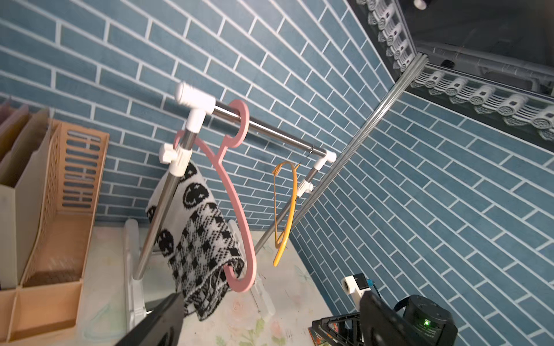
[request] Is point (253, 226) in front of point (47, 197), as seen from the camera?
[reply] nope
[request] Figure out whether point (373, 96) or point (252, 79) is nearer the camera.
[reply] Point (252, 79).
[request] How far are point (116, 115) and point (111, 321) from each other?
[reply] Roughly 0.435m in a straight line.
